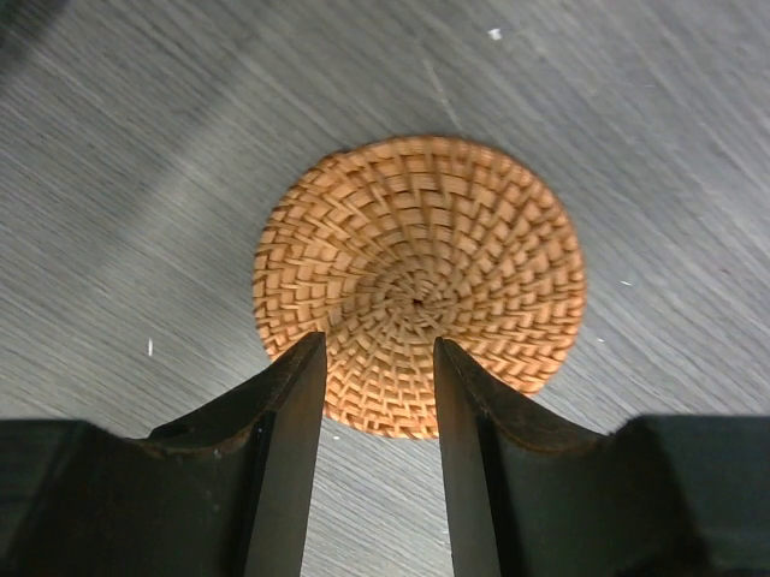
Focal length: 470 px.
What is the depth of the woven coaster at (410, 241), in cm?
14.9
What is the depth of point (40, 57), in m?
0.129
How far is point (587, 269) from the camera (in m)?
0.152
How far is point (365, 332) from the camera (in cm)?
15.6
